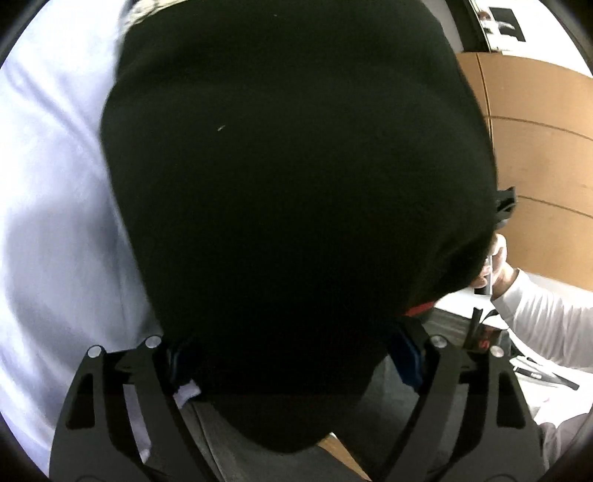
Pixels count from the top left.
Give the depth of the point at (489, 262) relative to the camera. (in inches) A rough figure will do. The depth is 10 inches.
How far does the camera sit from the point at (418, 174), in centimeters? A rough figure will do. The point at (418, 174) sits about 8 centimeters away.
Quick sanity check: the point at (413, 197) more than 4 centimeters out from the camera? yes
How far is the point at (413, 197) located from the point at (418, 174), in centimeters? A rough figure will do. Approximately 1 centimeter.
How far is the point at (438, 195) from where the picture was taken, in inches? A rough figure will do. About 3 inches.
